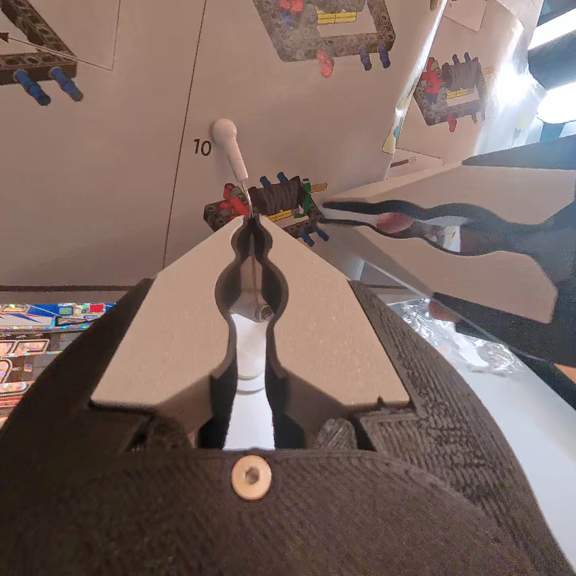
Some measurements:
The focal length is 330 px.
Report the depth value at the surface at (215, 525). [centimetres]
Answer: roughly 4.9 cm
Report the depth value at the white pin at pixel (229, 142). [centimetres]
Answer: roughly 12.8 cm
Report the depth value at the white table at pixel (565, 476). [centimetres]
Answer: roughly 51.0 cm
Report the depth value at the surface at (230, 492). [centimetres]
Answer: roughly 5.2 cm
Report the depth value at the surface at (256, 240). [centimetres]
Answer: roughly 12.5 cm
